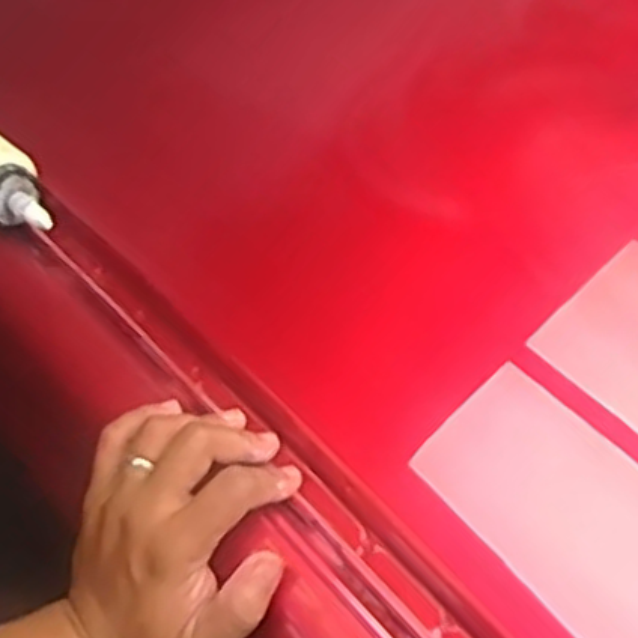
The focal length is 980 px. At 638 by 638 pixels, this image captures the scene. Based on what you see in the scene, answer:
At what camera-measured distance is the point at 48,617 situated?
0.520 m

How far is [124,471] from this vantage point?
52.4 centimetres

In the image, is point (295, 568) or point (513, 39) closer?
point (295, 568)

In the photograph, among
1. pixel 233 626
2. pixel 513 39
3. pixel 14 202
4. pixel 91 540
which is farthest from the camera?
pixel 513 39

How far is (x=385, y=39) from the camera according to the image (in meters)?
0.725

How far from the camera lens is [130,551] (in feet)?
1.639

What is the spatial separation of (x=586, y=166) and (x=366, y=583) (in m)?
0.336

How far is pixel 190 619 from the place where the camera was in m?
0.486

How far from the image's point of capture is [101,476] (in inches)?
21.02

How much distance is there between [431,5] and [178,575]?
1.549 feet

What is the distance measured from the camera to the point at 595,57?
68.8 cm

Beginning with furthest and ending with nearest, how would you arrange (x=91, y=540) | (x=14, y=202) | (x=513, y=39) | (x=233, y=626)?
(x=513, y=39) > (x=14, y=202) > (x=91, y=540) > (x=233, y=626)

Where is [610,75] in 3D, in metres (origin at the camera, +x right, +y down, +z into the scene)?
(0.208, -0.173, 0.684)

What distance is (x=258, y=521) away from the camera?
51.5 centimetres

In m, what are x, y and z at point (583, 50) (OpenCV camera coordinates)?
(0.191, -0.194, 0.691)

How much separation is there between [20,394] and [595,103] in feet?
6.506

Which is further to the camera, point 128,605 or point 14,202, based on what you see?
point 14,202

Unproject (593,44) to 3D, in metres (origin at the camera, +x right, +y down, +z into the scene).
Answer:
(0.199, -0.198, 0.692)

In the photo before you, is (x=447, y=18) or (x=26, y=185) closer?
(x=26, y=185)

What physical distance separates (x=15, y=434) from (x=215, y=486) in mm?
2053

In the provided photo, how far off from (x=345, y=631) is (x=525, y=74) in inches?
15.56

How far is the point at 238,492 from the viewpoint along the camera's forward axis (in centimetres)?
49.1

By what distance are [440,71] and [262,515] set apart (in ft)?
1.120
